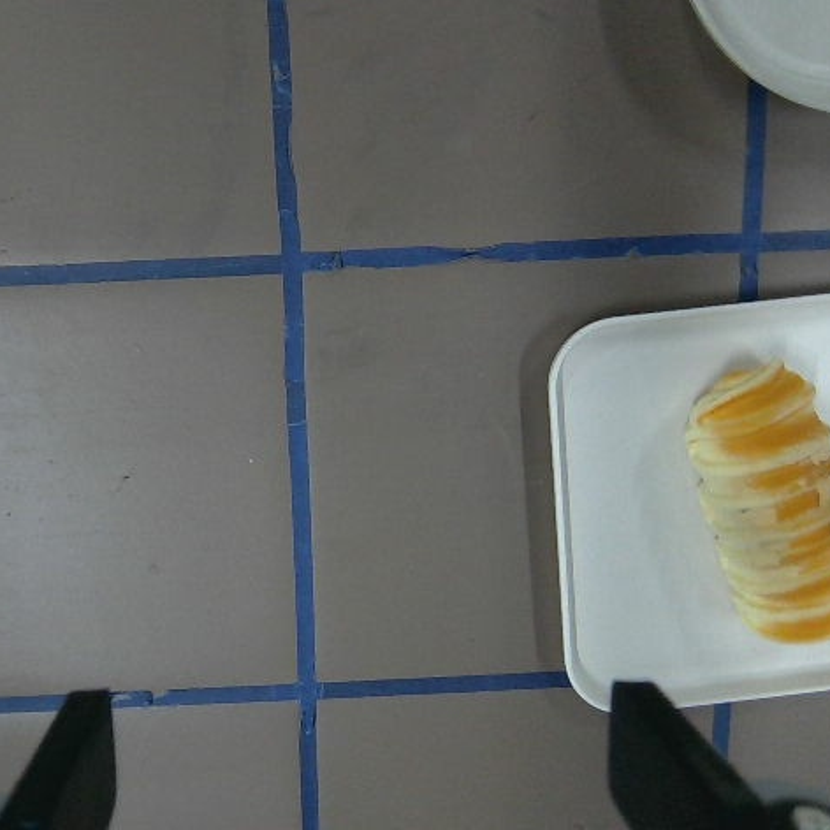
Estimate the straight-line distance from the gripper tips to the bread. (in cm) 32.1 centimeters.
